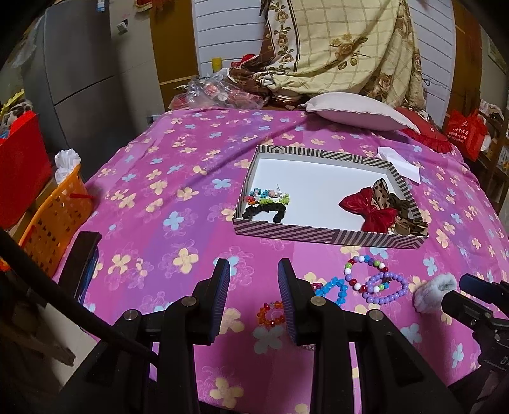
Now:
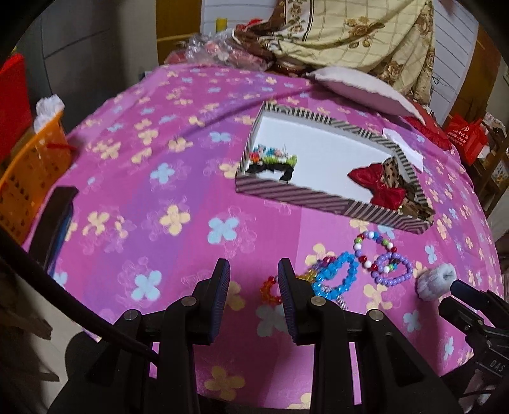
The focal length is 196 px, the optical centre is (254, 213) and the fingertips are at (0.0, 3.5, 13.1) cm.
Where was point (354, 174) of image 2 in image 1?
[344, 202]
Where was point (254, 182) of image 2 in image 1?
[250, 225]
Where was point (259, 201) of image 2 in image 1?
[256, 240]
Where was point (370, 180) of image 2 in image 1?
[361, 205]
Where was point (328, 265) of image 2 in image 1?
[315, 291]
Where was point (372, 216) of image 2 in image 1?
[362, 241]
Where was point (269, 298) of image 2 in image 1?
[265, 322]
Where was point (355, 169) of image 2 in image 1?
[346, 197]
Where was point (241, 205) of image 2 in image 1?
[240, 244]
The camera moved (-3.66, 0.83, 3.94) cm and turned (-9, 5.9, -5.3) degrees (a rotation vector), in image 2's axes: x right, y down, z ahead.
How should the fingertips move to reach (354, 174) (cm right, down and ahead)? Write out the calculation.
Match in image 1: (344, 202)
Lens distortion: too large to triangulate
Depth ≈ 29.7 cm
Right of the camera ≈ 16.8 cm
Down from the camera ≈ -6.7 cm
From the fingertips = (right, down, depth) − fingertips = (16.8, -6.7, 29.7) − (0.0, 3.5, 13.1) = (16.8, -10.2, 16.6) cm
Is that point where the fingertips would close? no
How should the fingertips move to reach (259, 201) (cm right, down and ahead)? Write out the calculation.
Match in image 1: (256, 240)
Lens distortion: small
With the camera's turn undone = (256, 240) rotated by (9, -5.9, 5.3) degrees = (235, 208)
Parallax in x = 235 − 259 = -24 px
Pixels from centre = 235 − 254 = -19 px
Depth = (focal length × move right − pixels from centre × move ahead) / parallax = (196 × (-3.66) − (-19) × 3.94) / (-24) = (-717.36 − (-74.86)) / (-24) = -642.5 / (-24) = 26.8 cm
Right of the camera = (x − centre x) × depth / focal length = (259 − 254) × 26.8 / 196 = 0.7 cm
Down from the camera = (y − centre y) × depth / focal length = (201 − 213) × 26.8 / 196 = -1.6 cm
From the fingertips = (right, down, depth) − fingertips = (0.7, -1.6, 26.8) − (0.0, 3.5, 13.1) = (0.7, -5.1, 13.7) cm
Is that point where the fingertips would close? no
